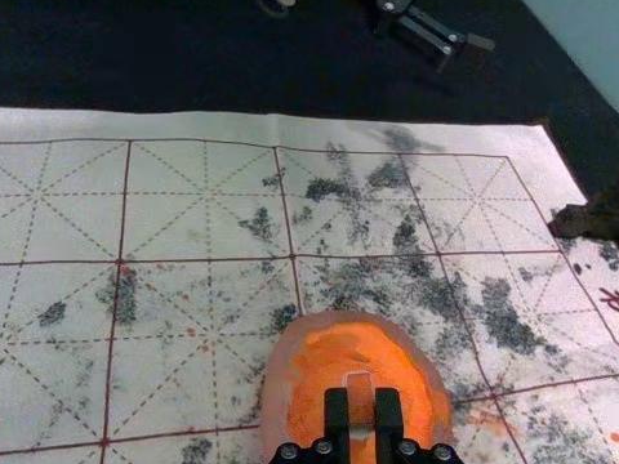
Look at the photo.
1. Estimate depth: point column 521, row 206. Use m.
0.377 metres
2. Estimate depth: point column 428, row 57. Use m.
0.300 metres
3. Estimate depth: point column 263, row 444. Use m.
0.230 metres
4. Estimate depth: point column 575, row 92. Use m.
0.503 metres
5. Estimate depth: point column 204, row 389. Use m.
0.249 metres
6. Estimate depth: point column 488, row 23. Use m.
0.573 metres
